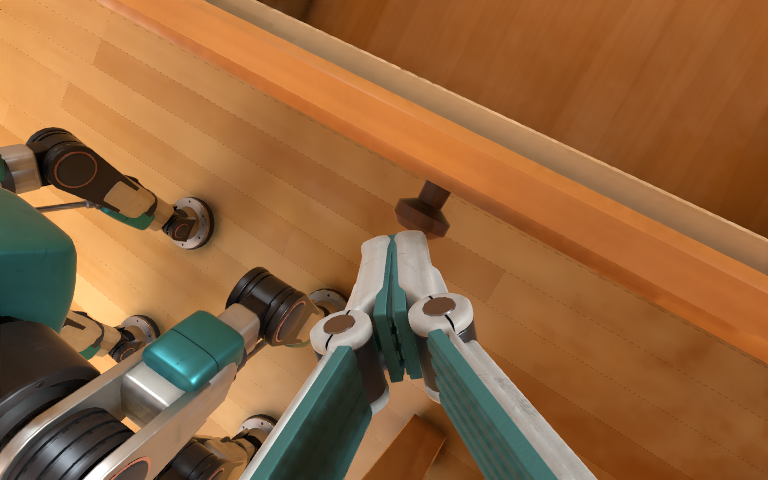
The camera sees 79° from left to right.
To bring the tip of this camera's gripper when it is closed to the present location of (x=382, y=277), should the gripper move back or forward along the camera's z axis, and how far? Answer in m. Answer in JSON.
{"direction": "back", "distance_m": 0.024}

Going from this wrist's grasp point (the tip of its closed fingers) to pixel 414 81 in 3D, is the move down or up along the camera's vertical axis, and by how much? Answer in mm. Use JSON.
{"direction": "up", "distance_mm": 70}

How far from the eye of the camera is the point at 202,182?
0.88 metres

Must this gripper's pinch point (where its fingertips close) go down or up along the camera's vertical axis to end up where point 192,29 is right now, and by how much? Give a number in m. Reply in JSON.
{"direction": "up", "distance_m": 0.091}

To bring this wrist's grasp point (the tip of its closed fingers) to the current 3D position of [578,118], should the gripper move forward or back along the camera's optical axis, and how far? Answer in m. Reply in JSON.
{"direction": "forward", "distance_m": 0.132}

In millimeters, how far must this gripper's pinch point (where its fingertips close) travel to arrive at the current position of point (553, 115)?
198

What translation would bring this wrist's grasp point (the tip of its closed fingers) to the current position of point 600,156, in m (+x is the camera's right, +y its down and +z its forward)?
(0.132, -0.068, 0.128)

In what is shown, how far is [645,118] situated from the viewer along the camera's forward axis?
0.29 meters

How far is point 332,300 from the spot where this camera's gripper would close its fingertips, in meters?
0.60

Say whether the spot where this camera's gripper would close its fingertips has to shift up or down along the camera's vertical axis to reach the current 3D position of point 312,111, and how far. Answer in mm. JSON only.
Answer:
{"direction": "up", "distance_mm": 58}

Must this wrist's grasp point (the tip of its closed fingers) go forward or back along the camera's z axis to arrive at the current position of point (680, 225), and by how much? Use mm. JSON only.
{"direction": "back", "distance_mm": 33}

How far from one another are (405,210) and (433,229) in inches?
0.69

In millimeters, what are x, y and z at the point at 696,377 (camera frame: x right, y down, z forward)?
(403, 177, 606)

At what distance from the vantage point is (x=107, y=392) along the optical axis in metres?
0.37

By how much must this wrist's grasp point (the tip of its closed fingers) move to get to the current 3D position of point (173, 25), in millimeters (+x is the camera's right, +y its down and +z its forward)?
(-84, -94, 4)

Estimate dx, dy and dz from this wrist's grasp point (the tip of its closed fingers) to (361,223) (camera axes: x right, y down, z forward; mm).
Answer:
(-42, -41, 594)

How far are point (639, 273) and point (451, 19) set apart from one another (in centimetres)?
26.6

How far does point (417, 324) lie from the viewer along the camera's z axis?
0.12 meters

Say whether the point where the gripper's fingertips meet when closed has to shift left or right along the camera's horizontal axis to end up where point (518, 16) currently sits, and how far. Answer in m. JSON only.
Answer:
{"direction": "right", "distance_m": 0.085}

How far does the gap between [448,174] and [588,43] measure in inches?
8.79
